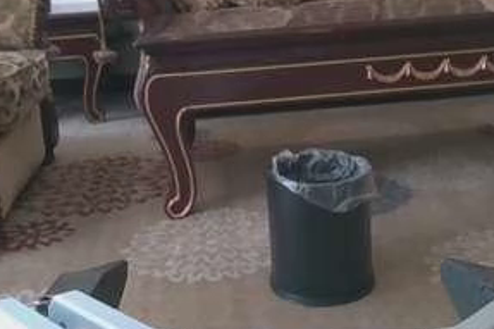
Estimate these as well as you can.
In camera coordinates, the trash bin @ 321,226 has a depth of 1.3 meters.
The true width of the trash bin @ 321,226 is 0.2 meters.
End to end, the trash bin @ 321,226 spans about 0.3 meters.
